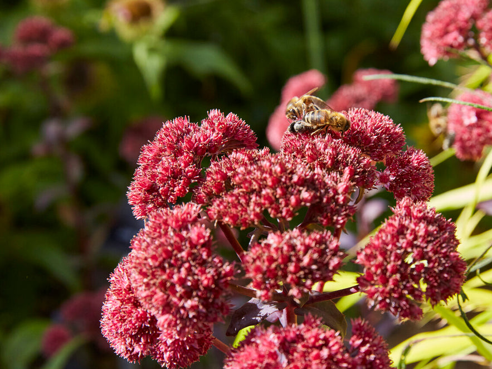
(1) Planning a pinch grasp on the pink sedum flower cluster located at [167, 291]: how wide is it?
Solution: It's about 30 mm across.
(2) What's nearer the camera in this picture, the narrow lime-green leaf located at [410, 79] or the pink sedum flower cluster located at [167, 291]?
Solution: The pink sedum flower cluster sits closer.
